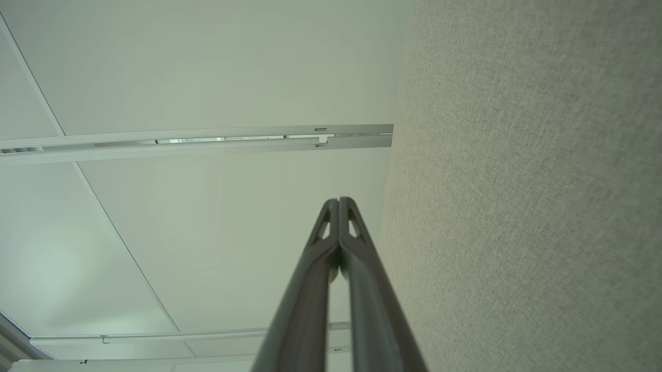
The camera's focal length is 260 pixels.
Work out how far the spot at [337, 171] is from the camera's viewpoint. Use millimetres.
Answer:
816 mm
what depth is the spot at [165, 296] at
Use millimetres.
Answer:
1013 mm
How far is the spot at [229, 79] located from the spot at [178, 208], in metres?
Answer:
0.445 m
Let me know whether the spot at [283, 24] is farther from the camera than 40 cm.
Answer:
yes
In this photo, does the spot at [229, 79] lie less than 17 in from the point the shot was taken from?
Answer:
no
